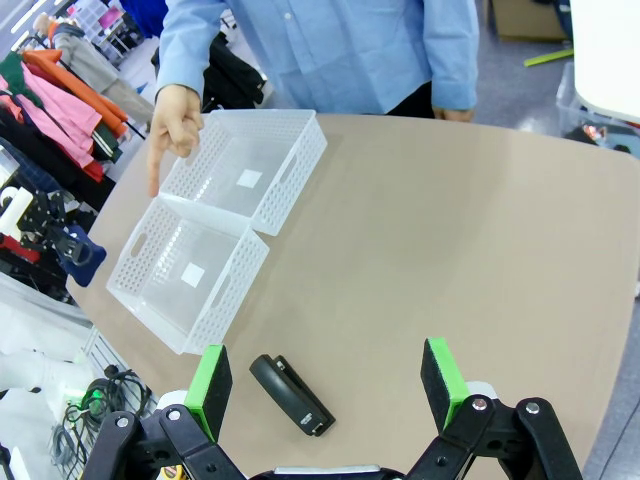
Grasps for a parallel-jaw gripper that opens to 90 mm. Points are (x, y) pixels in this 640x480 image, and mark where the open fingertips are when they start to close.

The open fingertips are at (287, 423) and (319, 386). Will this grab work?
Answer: Yes

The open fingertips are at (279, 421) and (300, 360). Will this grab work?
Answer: Yes

